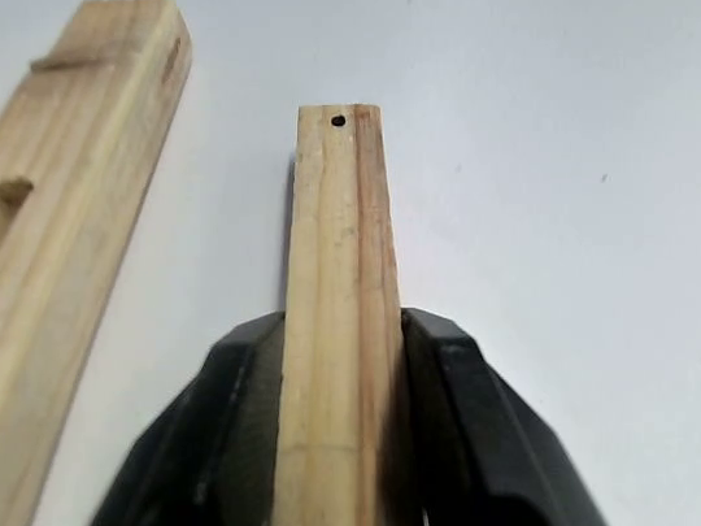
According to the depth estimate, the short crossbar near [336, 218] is 11cm from the camera.
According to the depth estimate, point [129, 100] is 13cm from the camera.
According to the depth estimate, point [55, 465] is 9cm from the camera.
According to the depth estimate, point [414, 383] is 8cm from the camera.
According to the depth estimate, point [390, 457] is 8cm from the camera.
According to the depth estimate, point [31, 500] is 9cm from the camera.
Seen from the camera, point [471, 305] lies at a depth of 11cm.
